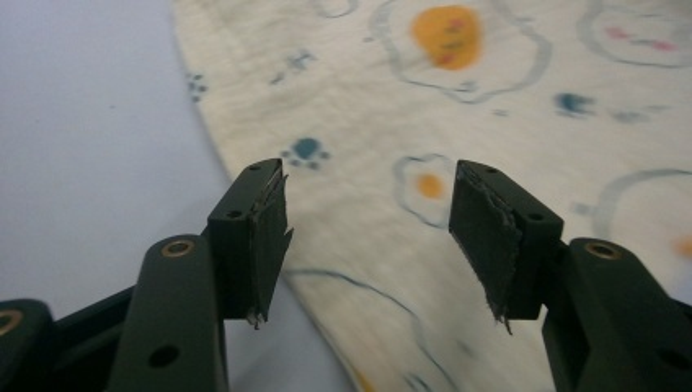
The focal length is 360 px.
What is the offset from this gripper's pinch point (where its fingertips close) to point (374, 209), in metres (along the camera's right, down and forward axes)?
(0.001, 0.003, 0.020)

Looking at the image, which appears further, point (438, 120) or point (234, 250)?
point (438, 120)

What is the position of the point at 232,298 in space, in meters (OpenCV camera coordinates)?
(-0.025, 0.023, 0.078)

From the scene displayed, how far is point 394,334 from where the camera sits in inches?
4.40

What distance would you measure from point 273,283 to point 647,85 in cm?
20.0

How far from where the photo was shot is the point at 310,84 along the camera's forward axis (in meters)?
0.16

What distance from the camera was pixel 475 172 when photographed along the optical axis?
95 millimetres

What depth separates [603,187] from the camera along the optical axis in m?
0.14

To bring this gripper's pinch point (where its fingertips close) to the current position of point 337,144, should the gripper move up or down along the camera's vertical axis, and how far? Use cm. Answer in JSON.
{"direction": "up", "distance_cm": 2.3}

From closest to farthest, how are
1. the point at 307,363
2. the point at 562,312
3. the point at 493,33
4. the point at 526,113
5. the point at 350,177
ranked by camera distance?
the point at 562,312, the point at 307,363, the point at 350,177, the point at 526,113, the point at 493,33

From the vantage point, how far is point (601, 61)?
0.18 m

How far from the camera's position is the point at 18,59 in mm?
154

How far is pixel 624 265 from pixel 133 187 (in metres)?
0.15

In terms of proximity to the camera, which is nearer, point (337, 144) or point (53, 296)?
point (53, 296)

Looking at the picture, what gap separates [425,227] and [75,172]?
13.1 cm

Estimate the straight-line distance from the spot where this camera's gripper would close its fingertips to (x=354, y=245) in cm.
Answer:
2.2

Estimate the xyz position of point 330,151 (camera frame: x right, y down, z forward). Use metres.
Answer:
(-0.006, -0.018, 0.143)

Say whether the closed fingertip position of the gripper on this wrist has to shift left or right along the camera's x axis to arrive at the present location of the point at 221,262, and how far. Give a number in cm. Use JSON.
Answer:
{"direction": "left", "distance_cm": 3.7}

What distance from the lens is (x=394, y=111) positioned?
0.15m

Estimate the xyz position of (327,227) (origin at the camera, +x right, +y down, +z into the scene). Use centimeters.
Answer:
(-0.7, 1.1, 12.8)

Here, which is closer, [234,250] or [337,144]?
[234,250]

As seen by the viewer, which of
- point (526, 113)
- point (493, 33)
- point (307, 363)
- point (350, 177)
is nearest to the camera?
point (307, 363)

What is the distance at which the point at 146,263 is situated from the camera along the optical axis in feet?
0.22

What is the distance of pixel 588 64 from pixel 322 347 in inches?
7.25

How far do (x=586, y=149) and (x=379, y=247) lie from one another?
103 millimetres

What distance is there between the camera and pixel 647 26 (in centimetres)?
19.3

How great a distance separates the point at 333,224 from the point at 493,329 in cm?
6.3
